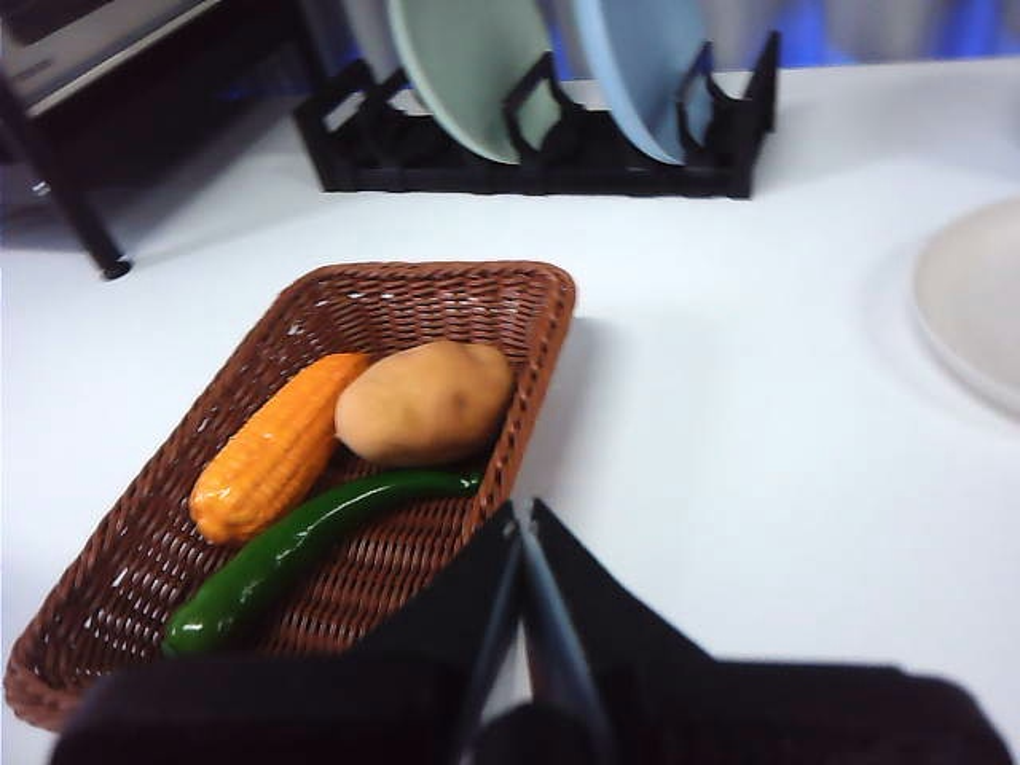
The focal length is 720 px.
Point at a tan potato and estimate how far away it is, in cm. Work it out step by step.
Position in the image: (423, 400)
Opposite edges: (334, 408), (511, 396)
Span in pixels = sqrt((511 - 334)^2 + (408 - 396)^2) = 177 px
Actual span: about 8.9 cm
Distance = focal length * actual span / span in pixels = 720 * 8.9 / 177 = 36.2 cm
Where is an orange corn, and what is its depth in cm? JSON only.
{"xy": [273, 443], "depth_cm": 36.7}
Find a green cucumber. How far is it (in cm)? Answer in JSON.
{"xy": [303, 550], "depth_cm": 34.2}
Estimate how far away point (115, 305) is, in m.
0.623
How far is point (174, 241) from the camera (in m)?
0.687
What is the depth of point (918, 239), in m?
0.474
